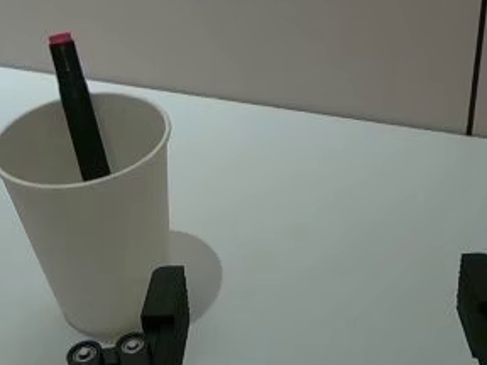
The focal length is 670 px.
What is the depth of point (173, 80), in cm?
59.2
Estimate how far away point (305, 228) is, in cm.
44.0
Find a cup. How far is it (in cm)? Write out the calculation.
Pixel: (92, 208)
Opposite edges: (32, 244), (166, 180)
Span in the image = sqrt((166 - 32)^2 + (244 - 180)^2) = 148 px
Physical span: about 7.2 cm
Depth = focal length * physical span / span in the image = 670 * 7.2 / 148 = 32.6 cm
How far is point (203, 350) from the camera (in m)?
0.359
